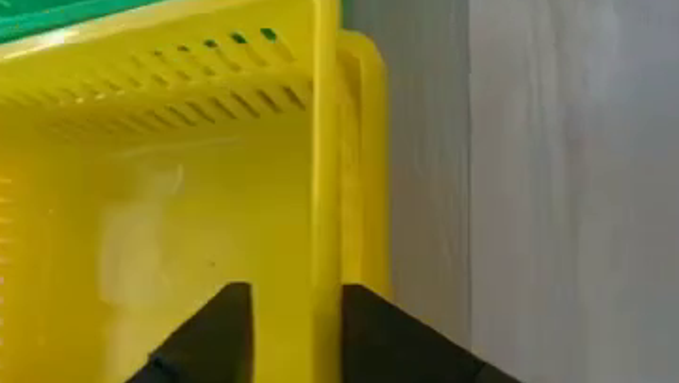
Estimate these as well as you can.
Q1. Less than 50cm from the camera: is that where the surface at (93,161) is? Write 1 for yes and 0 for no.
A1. 1

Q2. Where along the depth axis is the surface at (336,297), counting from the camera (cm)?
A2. 10.8cm

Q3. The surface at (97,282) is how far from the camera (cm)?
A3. 20.8cm

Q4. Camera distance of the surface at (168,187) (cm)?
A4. 20.7cm

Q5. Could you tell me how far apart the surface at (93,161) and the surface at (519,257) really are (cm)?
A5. 22.1cm

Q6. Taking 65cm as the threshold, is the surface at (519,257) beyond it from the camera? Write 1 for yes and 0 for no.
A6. 0

